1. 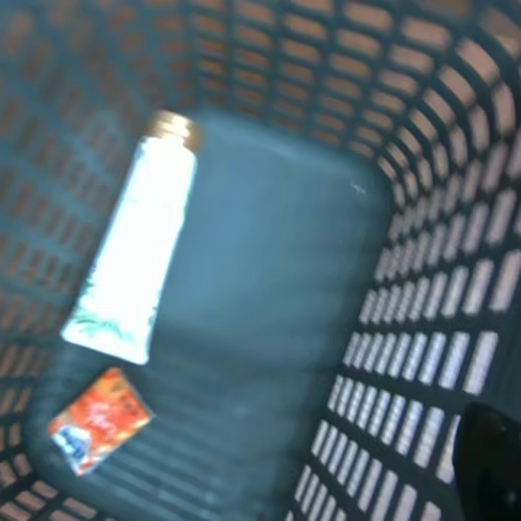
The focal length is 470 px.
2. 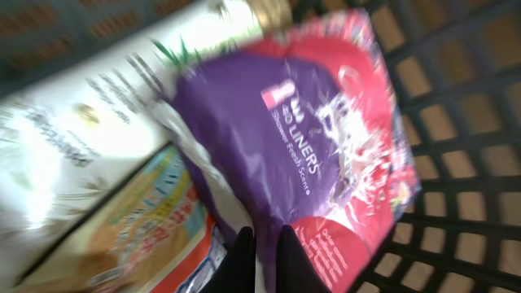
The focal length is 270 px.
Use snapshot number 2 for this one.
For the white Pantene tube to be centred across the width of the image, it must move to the right.
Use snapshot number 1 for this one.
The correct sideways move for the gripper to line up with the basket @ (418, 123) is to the right.
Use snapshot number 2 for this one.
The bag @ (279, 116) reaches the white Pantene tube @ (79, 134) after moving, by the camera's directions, 9.1 cm to the left, 0.6 cm down and 2.3 cm forward.
